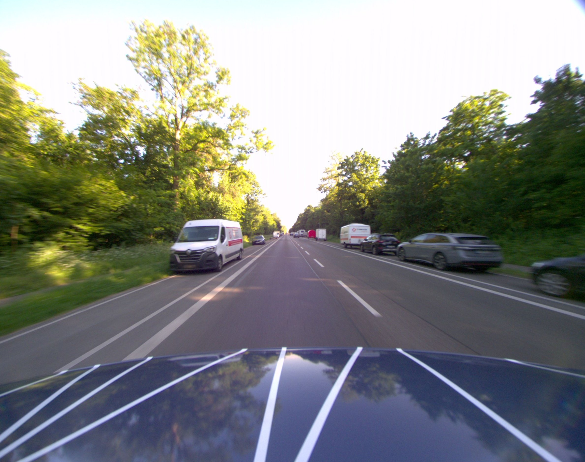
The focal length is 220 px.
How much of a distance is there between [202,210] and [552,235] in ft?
98.9

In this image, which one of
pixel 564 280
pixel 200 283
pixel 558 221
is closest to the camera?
pixel 564 280

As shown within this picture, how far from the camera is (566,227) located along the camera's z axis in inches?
512

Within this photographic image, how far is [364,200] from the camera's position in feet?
149

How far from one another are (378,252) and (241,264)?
9.15 meters

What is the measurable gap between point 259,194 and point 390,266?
2275 inches

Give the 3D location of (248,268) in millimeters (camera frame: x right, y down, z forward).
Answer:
(-2212, 1851, 11006)

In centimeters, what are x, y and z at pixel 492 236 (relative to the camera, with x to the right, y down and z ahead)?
(1323, 36, 1530)

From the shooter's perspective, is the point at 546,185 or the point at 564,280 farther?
the point at 546,185

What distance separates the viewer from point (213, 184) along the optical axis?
45.1 meters

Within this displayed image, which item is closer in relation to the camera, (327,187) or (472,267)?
(472,267)

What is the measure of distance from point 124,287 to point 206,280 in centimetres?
253

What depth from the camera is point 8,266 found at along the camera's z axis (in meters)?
7.57

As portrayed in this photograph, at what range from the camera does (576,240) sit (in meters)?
11.3

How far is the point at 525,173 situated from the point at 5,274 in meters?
29.0

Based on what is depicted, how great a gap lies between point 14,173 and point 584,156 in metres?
28.6

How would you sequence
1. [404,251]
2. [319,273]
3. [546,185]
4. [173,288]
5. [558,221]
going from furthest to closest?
[546,185], [558,221], [404,251], [319,273], [173,288]

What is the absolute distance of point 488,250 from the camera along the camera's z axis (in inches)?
326

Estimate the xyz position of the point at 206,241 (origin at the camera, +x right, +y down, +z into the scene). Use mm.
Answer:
(-3651, 456, 9288)

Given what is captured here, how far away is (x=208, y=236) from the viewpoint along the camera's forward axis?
1084cm

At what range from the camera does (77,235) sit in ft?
34.2

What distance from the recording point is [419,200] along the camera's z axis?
2267 centimetres

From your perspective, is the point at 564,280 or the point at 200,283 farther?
the point at 200,283
